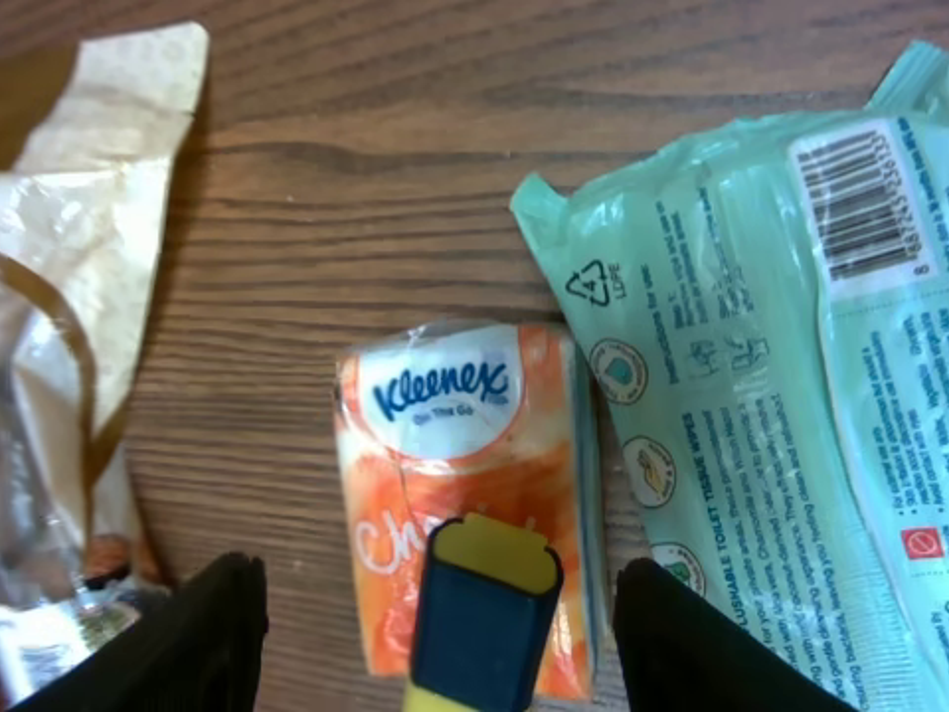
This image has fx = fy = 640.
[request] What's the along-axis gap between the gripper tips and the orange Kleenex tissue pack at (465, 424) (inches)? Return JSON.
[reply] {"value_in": 1.5}
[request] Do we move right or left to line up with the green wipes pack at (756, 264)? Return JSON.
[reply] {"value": "right"}
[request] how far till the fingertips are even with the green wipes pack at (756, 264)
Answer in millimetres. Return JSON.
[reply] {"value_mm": 40}
